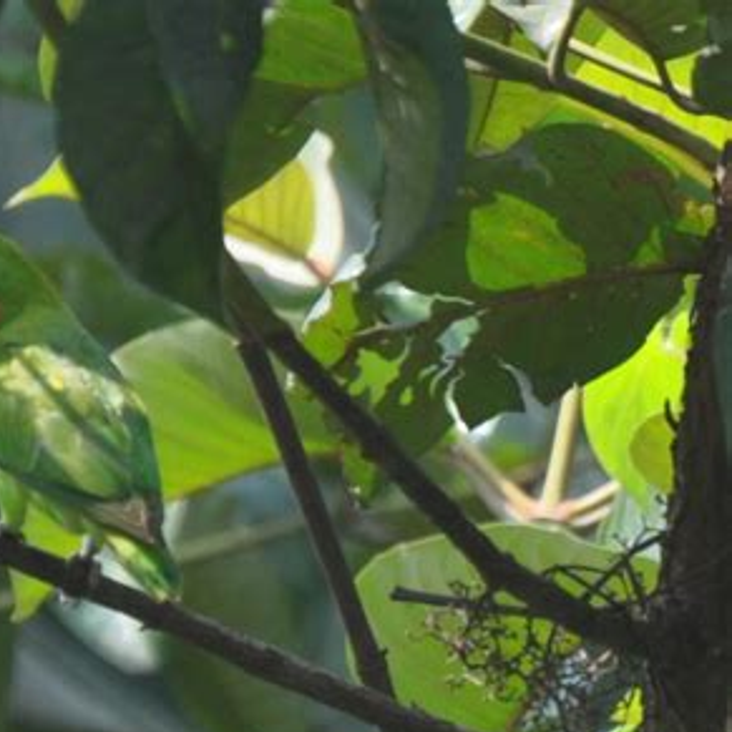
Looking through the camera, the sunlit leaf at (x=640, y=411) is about 53 inches away.
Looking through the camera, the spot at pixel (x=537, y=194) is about 46 inches away.
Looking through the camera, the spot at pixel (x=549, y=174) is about 46 inches away.
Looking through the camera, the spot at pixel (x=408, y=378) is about 48 inches away.
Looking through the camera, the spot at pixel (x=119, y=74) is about 39 inches away.
